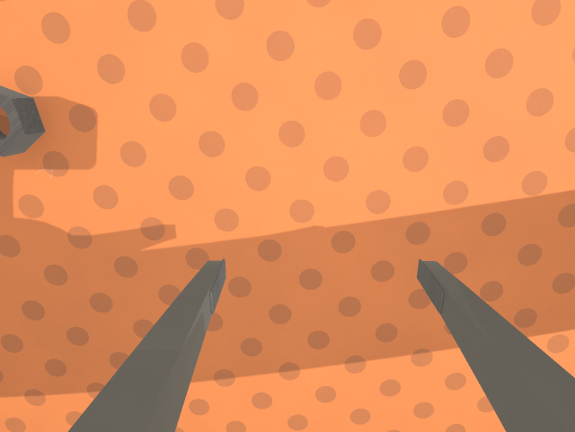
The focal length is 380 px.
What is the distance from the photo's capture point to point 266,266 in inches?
7.68

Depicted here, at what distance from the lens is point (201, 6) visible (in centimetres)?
15.9

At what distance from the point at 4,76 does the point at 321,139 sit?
14.1cm

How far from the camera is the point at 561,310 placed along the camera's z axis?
197 mm

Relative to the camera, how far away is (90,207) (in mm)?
188

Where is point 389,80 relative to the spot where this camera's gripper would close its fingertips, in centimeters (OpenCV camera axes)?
(3.3, -7.7, 3.5)

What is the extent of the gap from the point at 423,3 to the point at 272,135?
0.083 metres

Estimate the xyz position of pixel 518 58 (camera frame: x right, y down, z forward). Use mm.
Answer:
(99, -68, 160)

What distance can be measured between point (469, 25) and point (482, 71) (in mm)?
20

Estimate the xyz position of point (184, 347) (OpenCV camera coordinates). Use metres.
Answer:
(-0.022, 0.029, 0.084)

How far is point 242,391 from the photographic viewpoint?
22.0cm

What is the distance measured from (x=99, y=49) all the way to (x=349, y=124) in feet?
0.369

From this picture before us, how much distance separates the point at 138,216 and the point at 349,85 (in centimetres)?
11.7

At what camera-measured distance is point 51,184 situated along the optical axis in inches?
7.29

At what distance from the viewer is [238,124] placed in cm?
17.3

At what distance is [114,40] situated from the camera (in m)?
0.165

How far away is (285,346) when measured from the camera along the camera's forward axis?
0.210 meters

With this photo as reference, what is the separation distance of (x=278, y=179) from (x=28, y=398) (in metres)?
0.195

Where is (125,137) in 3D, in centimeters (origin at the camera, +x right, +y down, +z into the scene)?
(-7.4, -3.6, 17.7)
